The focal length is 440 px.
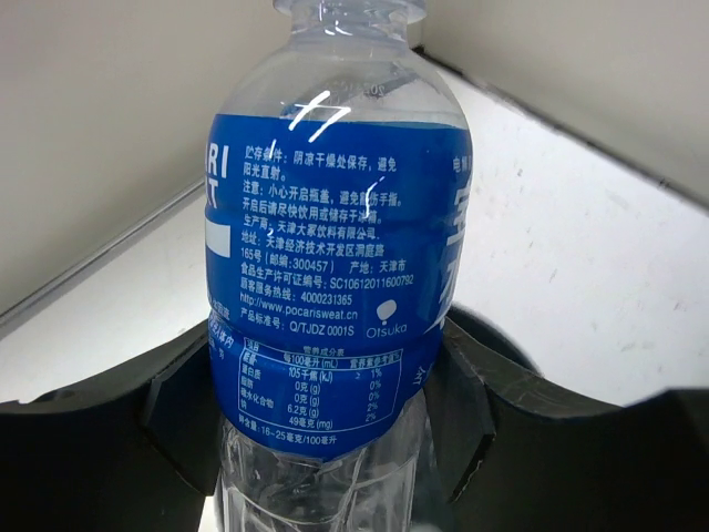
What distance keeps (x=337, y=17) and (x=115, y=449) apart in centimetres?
9.1

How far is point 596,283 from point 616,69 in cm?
32.2

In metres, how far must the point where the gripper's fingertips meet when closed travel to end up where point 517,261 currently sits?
0.458

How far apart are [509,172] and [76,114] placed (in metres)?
0.567

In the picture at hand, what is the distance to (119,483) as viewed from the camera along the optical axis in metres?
0.070

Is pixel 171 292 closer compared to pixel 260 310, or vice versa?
pixel 260 310

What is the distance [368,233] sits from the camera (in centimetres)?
7.9

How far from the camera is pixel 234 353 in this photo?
0.302 feet

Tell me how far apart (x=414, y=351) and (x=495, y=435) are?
0.027 meters

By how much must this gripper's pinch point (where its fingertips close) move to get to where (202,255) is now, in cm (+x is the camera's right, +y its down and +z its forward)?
(-19.5, -3.7, 45.4)

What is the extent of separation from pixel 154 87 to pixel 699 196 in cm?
77.0

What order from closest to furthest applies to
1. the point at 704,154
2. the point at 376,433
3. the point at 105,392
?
the point at 105,392 < the point at 376,433 < the point at 704,154

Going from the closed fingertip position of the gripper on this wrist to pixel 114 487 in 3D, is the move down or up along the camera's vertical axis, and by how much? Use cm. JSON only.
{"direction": "down", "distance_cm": 1.8}

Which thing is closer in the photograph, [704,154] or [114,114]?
[114,114]

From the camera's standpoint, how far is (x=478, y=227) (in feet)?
1.900

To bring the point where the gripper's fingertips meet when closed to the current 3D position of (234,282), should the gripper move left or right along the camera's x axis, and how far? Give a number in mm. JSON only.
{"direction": "left", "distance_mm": 17}

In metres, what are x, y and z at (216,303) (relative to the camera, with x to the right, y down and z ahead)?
(-0.028, 0.007, 0.095)

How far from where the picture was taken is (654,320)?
1.622ft

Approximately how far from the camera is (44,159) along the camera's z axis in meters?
0.520

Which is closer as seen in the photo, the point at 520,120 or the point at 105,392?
the point at 105,392

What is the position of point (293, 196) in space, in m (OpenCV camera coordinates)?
(-0.010, -0.013, 0.078)

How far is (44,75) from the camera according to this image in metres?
0.468

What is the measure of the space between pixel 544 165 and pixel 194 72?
505 mm

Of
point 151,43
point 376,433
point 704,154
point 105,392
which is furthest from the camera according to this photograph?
point 704,154

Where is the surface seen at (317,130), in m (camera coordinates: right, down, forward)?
(-0.005, -0.024, 0.076)

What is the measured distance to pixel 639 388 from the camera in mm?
460

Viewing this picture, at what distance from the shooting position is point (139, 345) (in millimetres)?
545
